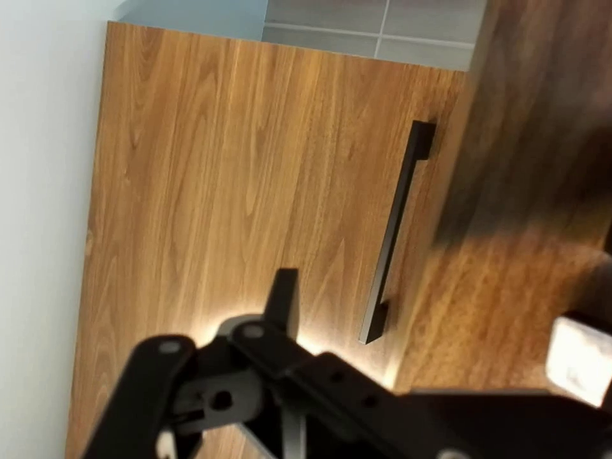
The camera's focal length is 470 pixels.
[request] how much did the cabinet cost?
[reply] i can't tell the price from a photo.
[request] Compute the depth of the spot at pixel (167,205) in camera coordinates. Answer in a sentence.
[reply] From the viewpoint of this photo, the spot at pixel (167,205) is 0.660 m away.
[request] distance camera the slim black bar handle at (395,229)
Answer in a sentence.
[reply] The camera depth at the slim black bar handle at (395,229) is 0.427 m.
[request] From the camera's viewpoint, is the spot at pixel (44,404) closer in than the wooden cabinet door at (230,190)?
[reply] no
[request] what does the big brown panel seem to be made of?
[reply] it looks like wood, or something with a wood-grain finish.
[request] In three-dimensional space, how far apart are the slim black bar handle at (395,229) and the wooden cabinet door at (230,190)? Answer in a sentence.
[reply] The wooden cabinet door at (230,190) lies at a distance from the slim black bar handle at (395,229) of about 0.243 m.
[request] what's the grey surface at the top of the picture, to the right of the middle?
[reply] it looks like grey tiles with pale grout lines.
